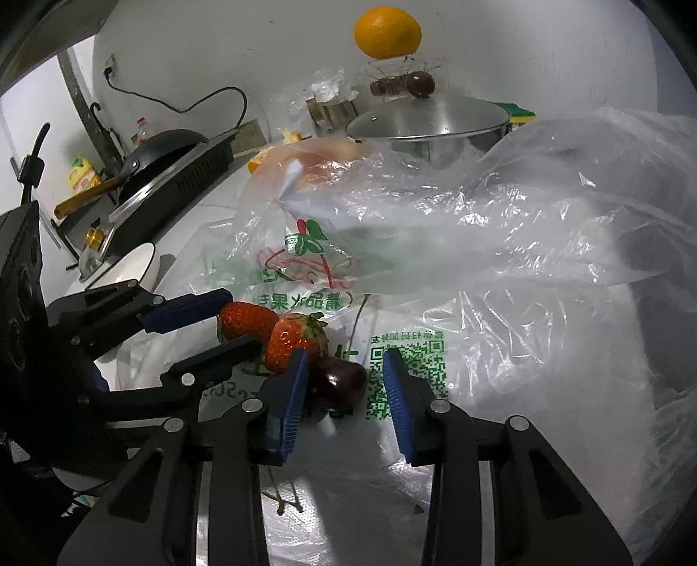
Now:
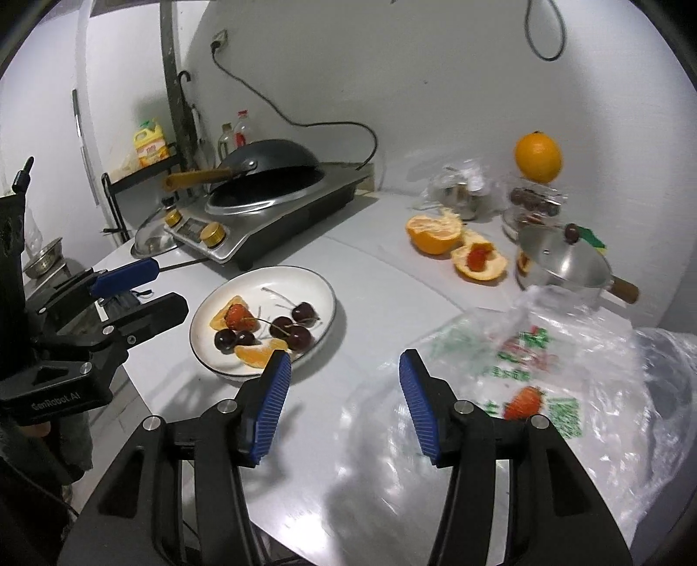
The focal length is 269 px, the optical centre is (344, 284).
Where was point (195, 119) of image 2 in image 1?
[115, 141]
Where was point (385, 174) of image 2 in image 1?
[270, 125]
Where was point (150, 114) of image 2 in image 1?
[76, 152]
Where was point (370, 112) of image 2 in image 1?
[236, 73]
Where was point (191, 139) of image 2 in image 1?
[117, 158]
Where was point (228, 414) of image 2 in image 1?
on the gripper
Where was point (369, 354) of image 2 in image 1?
hidden
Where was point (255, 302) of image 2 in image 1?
hidden
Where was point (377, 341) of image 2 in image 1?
hidden
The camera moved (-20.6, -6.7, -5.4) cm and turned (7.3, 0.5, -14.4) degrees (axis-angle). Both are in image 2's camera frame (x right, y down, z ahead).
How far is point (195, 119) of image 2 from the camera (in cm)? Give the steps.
In image 1: (115, 141)
Lens distortion: too large to triangulate
Estimated depth ≈ 86.5 cm
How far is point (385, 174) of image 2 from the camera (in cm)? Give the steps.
In image 1: (270, 125)
Lens distortion: too large to triangulate
Estimated depth ≈ 66.6 cm
